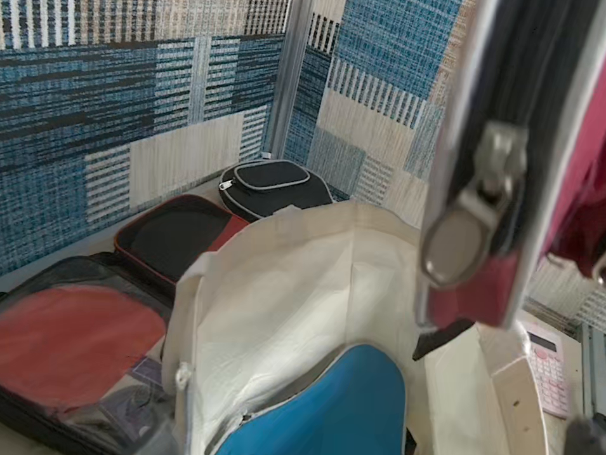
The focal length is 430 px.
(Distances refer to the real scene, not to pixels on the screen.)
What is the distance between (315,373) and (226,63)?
20.29 inches

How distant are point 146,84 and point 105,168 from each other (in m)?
0.125

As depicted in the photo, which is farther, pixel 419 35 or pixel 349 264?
pixel 419 35

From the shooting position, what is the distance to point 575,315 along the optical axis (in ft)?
2.440

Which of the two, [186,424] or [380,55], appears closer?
[186,424]

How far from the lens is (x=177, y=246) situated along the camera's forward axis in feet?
2.062

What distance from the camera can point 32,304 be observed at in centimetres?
52.0

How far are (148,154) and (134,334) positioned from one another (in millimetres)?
294

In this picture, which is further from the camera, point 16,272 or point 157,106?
point 157,106

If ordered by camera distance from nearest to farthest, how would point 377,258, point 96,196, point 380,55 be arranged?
point 377,258 → point 96,196 → point 380,55

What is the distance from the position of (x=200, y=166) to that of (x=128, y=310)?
13.30 inches

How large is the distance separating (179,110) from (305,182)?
0.245m

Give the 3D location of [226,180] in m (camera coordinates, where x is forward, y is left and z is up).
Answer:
(0.777, 0.127, 0.080)

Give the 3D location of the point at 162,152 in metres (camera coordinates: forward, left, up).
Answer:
(0.728, 0.219, 0.117)

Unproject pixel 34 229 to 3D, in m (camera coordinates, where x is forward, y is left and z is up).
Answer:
(0.617, 0.336, 0.001)

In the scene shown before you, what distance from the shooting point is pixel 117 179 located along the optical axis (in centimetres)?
68.5

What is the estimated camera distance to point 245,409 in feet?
1.388

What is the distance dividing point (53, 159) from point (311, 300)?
387mm

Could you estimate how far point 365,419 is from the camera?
43.3 centimetres

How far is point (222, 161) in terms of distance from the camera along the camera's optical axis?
34.24 inches

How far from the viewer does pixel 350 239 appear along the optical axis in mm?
419

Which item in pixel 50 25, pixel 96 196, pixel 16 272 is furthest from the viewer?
pixel 96 196

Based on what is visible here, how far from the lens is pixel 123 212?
0.724 meters
